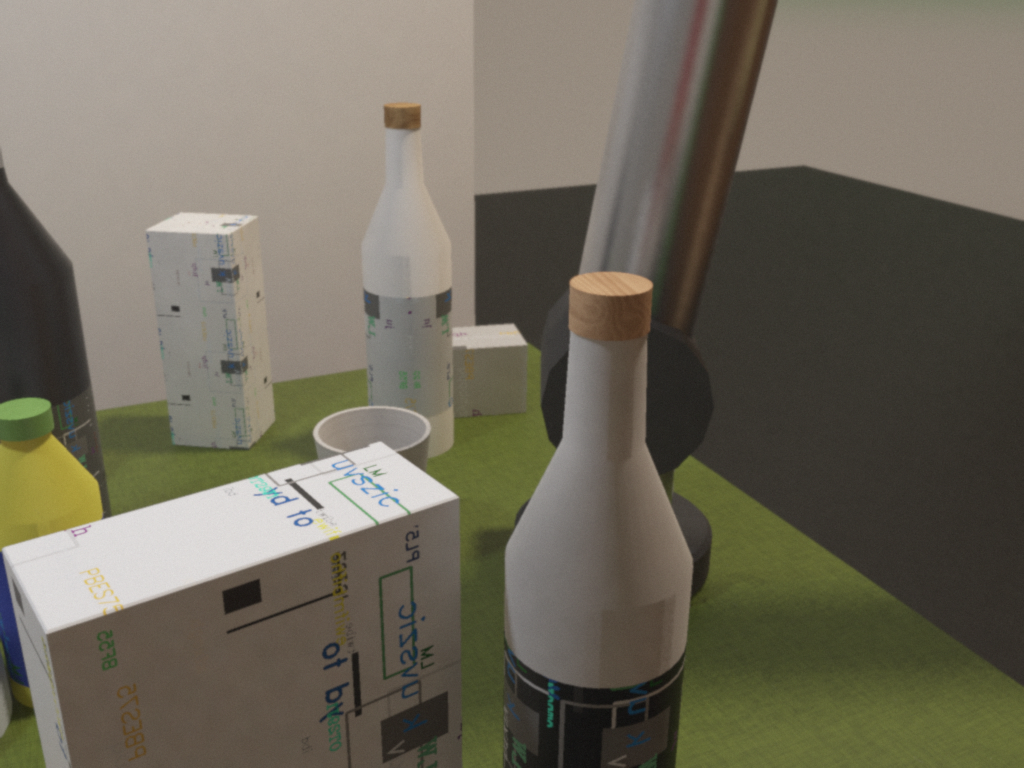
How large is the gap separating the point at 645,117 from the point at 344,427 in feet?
1.022

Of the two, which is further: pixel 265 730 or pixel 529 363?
pixel 529 363

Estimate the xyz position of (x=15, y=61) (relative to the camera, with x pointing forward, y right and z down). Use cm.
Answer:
(103.5, -49.6, -32.2)

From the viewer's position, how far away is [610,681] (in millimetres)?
399

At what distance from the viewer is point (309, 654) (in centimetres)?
39.2

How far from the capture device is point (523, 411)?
101.4 centimetres

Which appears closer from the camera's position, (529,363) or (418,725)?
(418,725)

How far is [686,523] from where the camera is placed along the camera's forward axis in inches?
29.43

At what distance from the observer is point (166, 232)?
2.831 feet

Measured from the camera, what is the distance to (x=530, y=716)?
1.374ft

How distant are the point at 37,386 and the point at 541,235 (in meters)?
4.310

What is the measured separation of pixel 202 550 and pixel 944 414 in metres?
2.919

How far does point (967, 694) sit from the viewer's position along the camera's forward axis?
24.75 inches

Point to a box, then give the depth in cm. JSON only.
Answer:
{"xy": [212, 328], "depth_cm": 89.0}

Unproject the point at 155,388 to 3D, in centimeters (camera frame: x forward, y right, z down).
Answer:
(121.2, -41.7, 0.5)

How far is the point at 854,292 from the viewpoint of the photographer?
13.307 ft

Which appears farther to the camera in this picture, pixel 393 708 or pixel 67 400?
pixel 67 400

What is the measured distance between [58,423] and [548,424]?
303 mm
